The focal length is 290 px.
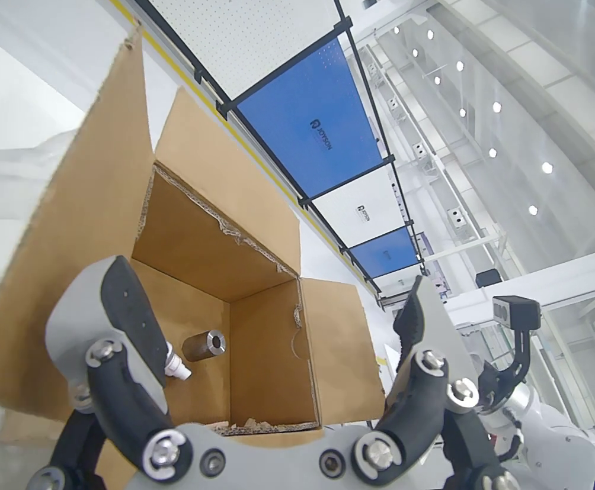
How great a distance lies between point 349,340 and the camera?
45.7 cm

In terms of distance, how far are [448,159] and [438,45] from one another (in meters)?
2.347

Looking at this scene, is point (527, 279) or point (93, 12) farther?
point (527, 279)

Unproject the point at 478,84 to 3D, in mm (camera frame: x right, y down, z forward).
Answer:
(3473, -3098, 5711)

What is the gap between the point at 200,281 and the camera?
0.442 metres

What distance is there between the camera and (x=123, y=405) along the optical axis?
6.1 cm

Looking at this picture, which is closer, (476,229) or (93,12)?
(93,12)

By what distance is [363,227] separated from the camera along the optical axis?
13.371 ft

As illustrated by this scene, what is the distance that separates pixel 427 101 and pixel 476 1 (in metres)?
1.965

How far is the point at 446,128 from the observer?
6.678m

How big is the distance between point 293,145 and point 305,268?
1.231m

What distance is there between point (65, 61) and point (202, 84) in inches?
48.49

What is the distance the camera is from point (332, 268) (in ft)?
12.575

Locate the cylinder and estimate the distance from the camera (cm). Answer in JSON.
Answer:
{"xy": [204, 345], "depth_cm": 37.0}

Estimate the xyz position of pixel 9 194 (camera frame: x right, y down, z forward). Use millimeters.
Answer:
(-310, -57, 270)

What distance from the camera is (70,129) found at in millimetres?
365

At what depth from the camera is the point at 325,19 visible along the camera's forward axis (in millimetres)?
1996

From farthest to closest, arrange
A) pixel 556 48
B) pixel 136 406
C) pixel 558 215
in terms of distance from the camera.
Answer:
pixel 558 215 > pixel 556 48 > pixel 136 406
